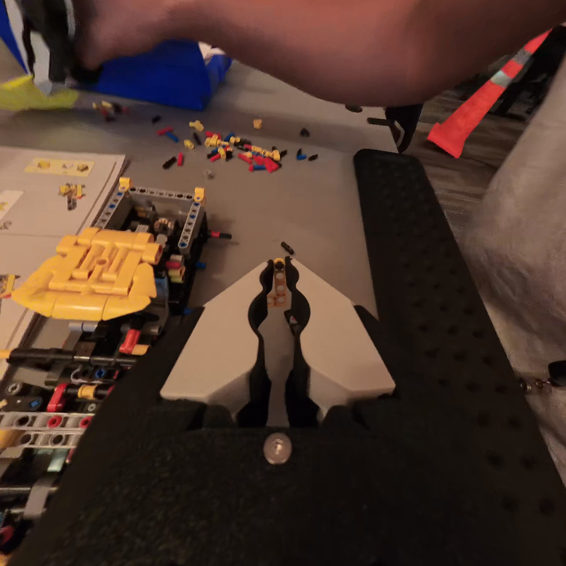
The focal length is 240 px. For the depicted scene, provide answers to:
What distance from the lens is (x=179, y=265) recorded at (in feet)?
0.555

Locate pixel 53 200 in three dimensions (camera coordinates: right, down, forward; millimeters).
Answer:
(-235, -84, 243)

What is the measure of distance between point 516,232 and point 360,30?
9.98 inches

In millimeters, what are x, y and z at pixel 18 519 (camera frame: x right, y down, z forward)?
(-122, 109, 110)

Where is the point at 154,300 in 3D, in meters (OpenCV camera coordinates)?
(-0.097, 0.013, 0.179)

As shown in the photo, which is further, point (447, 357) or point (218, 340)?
point (447, 357)

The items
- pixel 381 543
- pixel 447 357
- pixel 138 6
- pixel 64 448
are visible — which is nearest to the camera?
pixel 381 543

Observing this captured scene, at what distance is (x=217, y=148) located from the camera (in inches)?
13.02

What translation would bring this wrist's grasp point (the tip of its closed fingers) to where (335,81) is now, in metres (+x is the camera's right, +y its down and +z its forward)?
(0.061, -0.222, 0.125)

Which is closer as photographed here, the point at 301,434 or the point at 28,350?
the point at 301,434

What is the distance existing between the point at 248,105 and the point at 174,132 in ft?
0.501

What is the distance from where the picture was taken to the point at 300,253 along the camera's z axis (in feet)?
0.821

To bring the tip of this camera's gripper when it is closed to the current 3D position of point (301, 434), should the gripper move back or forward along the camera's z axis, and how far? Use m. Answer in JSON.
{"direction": "back", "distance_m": 0.101}

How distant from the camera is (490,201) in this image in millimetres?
247

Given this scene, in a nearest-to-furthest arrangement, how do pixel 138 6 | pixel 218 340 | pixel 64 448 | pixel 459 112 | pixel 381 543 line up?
pixel 381 543 < pixel 218 340 < pixel 64 448 < pixel 138 6 < pixel 459 112

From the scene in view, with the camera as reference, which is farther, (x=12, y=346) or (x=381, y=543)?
(x=12, y=346)

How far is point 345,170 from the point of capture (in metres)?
0.343

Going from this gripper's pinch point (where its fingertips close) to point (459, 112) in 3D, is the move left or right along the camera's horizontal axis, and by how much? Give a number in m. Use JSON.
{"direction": "right", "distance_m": 1.304}

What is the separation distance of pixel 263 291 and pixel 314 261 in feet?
0.495

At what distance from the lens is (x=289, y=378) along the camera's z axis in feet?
0.594

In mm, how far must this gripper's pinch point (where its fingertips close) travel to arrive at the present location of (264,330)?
74

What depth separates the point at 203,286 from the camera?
0.704ft

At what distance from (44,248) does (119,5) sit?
0.247 meters

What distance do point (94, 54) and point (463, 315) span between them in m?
0.459

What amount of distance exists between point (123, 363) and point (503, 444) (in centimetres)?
24.3

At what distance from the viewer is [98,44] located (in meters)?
0.252

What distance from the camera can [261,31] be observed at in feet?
0.818
